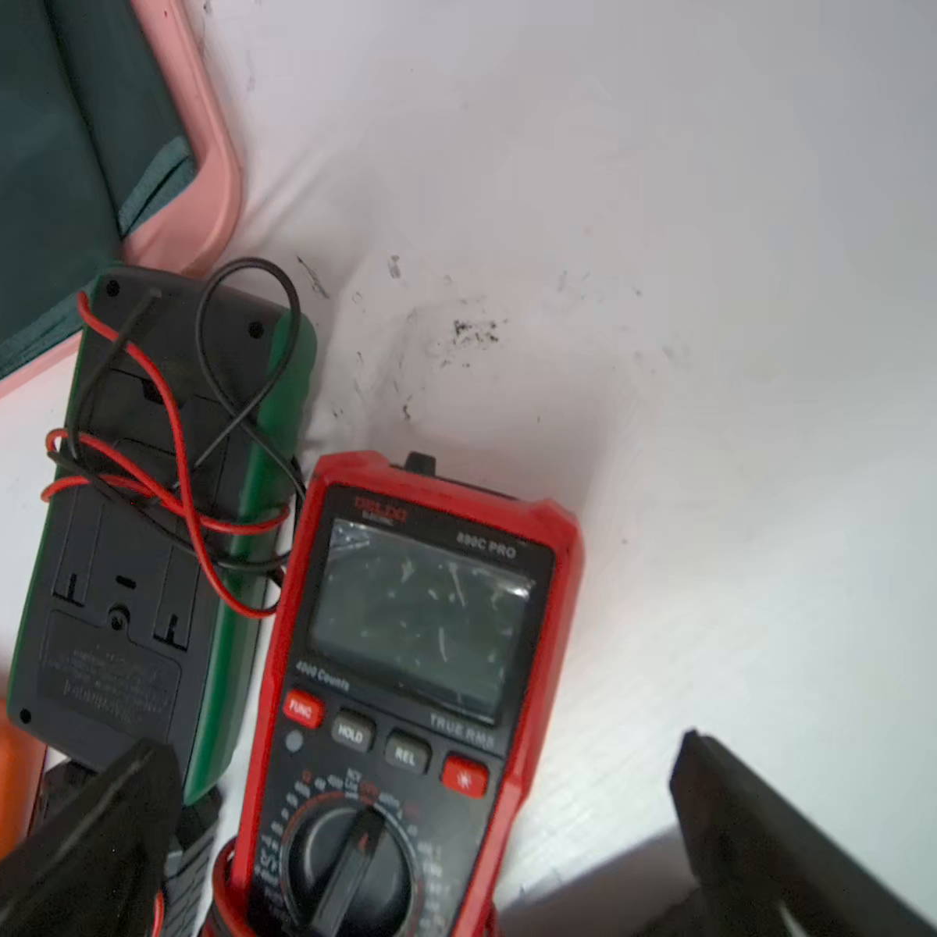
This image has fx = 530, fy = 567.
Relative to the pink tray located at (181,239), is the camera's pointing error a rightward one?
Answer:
Yes
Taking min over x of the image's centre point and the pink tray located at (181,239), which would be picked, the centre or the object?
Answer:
The object
